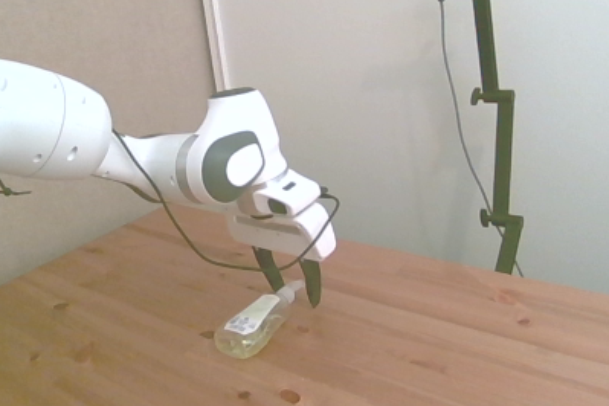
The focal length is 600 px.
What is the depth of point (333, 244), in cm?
83.7
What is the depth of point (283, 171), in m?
0.849
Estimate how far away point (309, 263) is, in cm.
86.3
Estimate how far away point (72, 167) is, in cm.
58.8
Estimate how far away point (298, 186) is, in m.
0.835
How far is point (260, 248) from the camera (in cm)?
93.7
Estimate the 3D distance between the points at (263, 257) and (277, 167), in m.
0.179
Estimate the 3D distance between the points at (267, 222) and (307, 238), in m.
0.079
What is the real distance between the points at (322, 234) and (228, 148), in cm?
18.9
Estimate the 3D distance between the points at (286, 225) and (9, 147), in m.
0.428
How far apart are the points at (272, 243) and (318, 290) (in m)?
0.098
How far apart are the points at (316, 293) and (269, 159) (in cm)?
22.2
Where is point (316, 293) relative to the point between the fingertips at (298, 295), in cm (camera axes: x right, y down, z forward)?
2.4, -1.5, -4.8
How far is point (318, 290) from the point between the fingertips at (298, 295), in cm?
5.7
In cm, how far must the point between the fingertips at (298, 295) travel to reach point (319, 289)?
5.7
